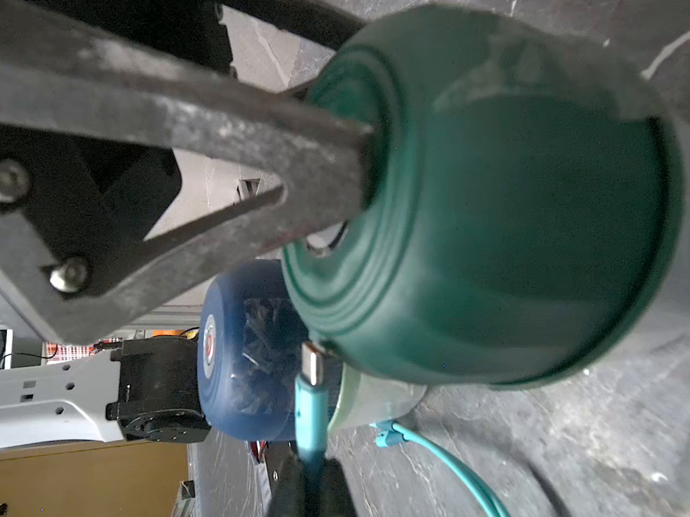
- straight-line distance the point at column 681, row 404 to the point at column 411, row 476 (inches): 5
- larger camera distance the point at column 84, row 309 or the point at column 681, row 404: point at column 681, row 404
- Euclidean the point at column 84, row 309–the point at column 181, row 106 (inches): 2
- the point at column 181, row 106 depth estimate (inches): 2
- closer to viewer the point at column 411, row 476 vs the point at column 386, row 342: point at column 386, row 342
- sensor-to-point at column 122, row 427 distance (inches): 12
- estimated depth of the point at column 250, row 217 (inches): 3
